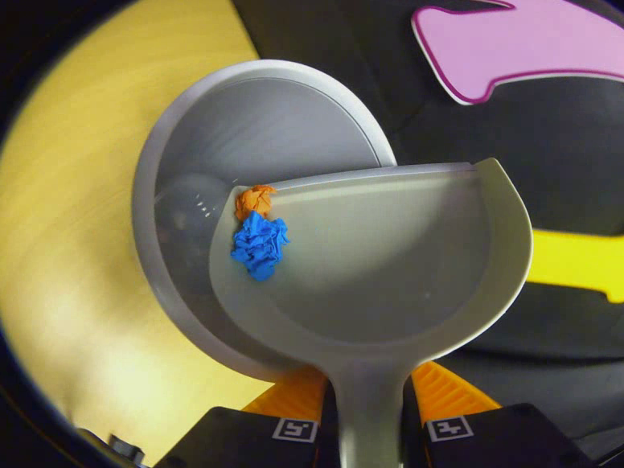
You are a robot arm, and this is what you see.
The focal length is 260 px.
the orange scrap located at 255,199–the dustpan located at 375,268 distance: 10.3 cm
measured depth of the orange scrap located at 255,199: 18.7 cm
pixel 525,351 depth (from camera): 35.4 cm
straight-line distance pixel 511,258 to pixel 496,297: 3.1 cm
